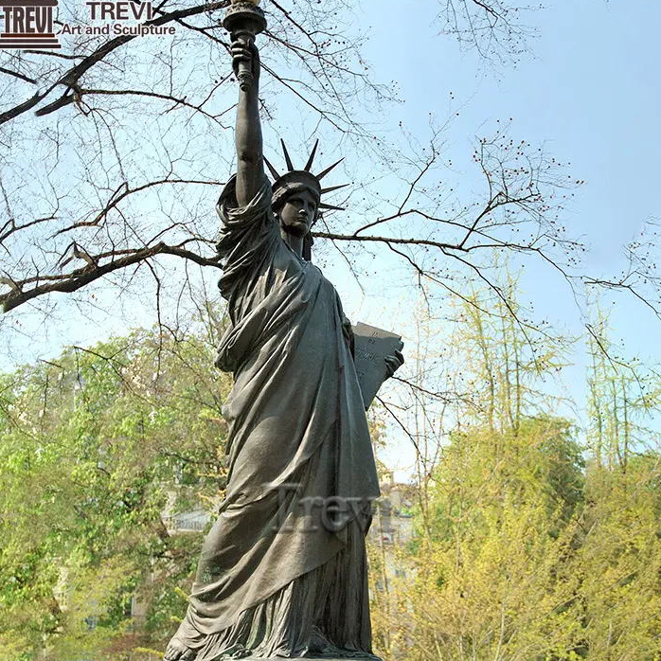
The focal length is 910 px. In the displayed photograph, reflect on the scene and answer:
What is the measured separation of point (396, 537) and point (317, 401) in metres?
14.3

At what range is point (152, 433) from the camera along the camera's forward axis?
2263cm

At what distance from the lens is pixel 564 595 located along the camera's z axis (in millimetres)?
16117

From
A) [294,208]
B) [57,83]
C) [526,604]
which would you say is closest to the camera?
[294,208]

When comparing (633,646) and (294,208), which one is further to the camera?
(633,646)

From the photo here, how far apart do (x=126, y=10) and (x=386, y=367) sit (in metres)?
5.72

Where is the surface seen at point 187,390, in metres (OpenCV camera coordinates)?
(-3.14, 1.31, 19.86)

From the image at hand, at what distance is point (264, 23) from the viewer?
4.98 metres

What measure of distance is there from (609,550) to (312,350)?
1411cm

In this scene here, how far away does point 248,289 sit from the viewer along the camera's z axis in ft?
16.5

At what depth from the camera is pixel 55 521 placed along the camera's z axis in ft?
72.2

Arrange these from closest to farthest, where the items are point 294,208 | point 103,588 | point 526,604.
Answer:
1. point 294,208
2. point 526,604
3. point 103,588

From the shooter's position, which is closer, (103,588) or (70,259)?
(70,259)

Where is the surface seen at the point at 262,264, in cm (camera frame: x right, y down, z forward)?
(-38, -37, 505)

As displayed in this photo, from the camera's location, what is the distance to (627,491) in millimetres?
19653

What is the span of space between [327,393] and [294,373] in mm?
204

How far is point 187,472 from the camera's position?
863 inches

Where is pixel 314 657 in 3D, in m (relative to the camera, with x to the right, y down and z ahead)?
(-0.07, 1.54, 4.29)

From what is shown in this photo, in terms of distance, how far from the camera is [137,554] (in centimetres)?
2323

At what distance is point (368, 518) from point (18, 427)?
22.9ft

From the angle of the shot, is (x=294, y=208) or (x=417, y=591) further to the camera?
(x=417, y=591)

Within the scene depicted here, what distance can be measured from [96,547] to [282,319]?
773 inches

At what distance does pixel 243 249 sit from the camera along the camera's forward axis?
5030 mm
